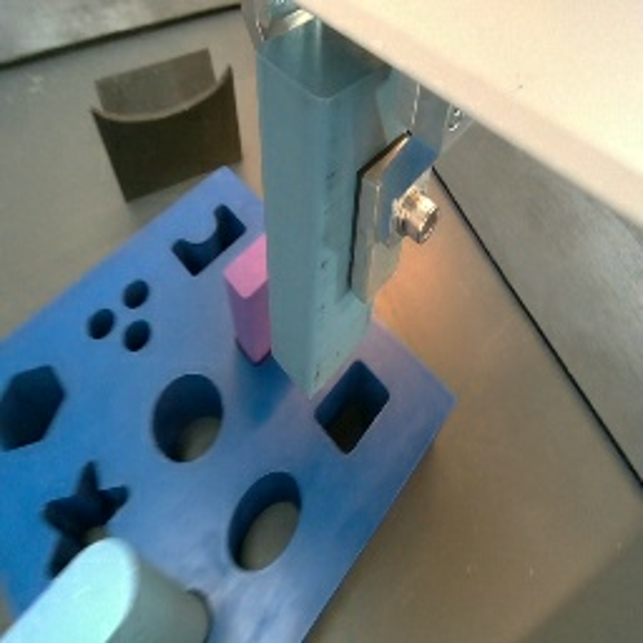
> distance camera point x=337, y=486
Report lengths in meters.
About 0.220 m.
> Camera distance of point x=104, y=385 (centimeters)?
Looks like 24.2 cm.
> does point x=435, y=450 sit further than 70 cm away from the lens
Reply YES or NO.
NO
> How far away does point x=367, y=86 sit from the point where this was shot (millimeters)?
99 mm from the camera.
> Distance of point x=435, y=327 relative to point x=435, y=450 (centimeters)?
My estimate is 8.0 cm.
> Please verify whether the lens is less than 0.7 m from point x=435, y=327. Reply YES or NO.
YES
